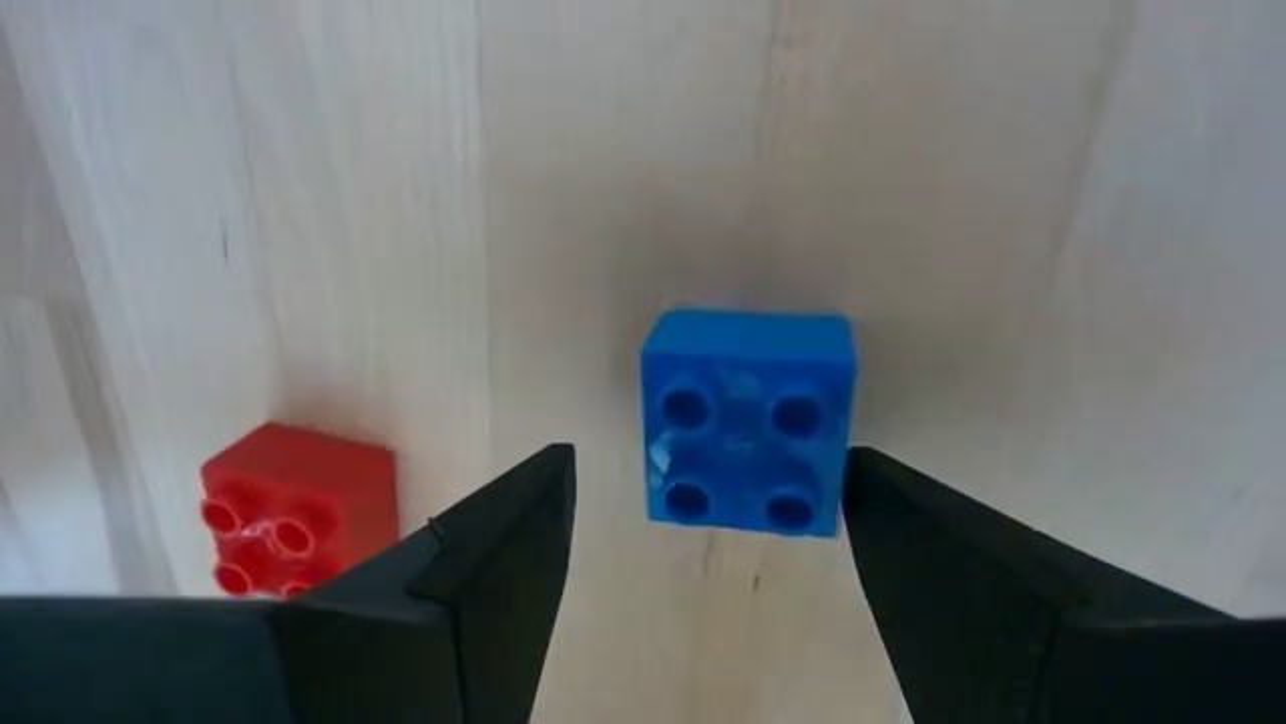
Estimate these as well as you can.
<question>Determine whether the blue block @ 748,371 is narrower than 50 mm. Reply YES or NO.</question>
<answer>YES</answer>
<question>How far is the red block @ 302,485 from me, looking through this camera, in mm? No need to be exact. Reply in plain English.</question>
<answer>Measured from the camera, the red block @ 302,485 is 129 mm away.</answer>
